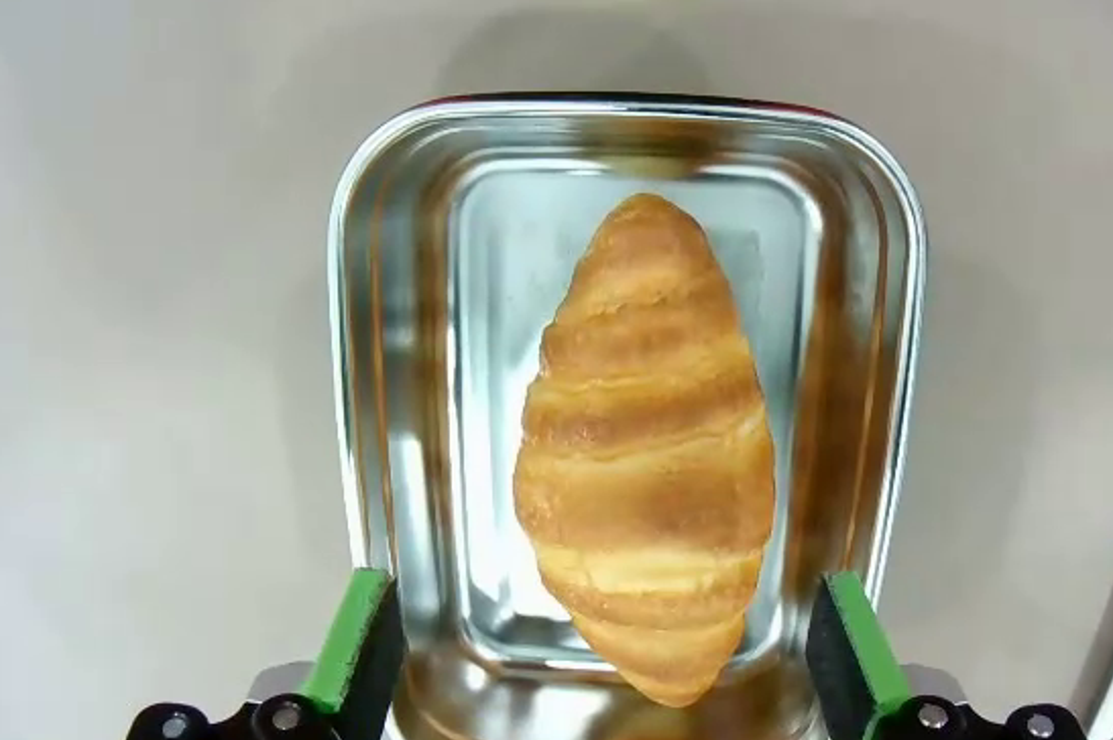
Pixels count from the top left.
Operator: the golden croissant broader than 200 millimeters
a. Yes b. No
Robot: b
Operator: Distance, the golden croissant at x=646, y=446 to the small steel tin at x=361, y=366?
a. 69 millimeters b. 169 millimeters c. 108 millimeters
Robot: a
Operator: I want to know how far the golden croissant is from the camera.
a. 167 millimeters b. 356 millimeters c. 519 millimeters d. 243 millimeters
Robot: a
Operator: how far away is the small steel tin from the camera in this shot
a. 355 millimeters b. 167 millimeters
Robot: b
